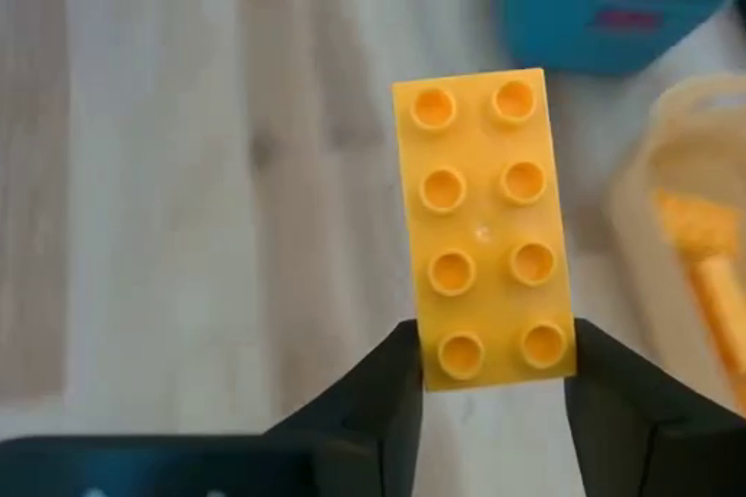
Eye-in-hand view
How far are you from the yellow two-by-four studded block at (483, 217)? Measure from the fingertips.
around 3.2 centimetres
